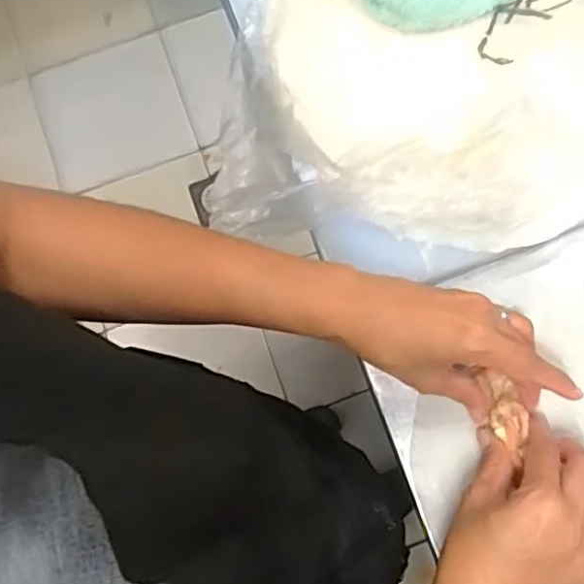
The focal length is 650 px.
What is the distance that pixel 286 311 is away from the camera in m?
0.37

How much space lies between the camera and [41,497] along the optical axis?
24.5cm

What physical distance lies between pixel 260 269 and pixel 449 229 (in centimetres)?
12.7

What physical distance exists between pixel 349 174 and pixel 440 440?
0.18 metres

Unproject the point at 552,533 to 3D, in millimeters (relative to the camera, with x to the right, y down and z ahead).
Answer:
(138, 128, 320)

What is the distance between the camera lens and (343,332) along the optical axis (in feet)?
1.22

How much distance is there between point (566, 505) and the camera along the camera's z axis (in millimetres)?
326

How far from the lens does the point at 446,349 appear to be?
1.166 feet

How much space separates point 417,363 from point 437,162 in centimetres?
11.4

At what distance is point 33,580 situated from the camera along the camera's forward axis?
0.23m

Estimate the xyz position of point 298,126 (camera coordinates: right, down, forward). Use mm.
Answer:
(7, -100, 405)

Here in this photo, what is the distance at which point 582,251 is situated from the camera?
0.42m

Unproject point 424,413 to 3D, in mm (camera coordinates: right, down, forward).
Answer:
(91, 82, 423)

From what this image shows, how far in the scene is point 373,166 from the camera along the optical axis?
0.37 metres

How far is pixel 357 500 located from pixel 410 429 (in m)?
0.11

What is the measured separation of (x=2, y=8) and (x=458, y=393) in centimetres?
172.2

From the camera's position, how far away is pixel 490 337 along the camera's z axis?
1.127ft
